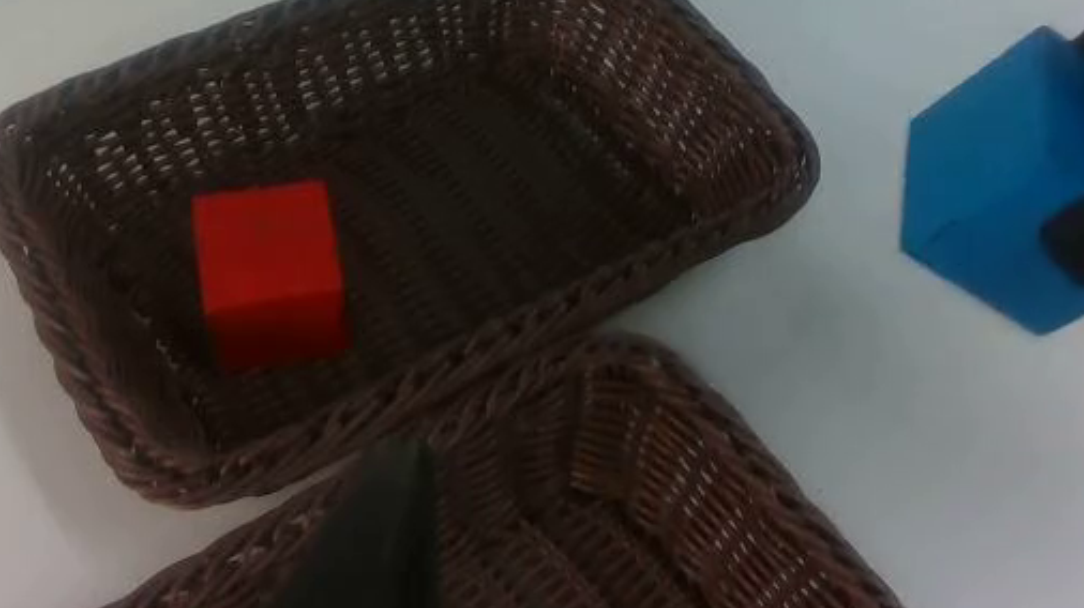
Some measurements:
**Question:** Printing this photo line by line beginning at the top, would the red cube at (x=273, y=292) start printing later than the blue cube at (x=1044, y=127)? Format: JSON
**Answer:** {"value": "yes"}

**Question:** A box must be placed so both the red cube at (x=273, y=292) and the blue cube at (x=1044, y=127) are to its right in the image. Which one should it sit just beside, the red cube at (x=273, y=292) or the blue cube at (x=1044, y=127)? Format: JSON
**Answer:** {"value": "the red cube"}

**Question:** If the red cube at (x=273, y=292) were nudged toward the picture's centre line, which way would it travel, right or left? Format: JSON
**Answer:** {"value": "right"}

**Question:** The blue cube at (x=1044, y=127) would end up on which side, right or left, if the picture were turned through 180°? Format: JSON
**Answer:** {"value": "left"}

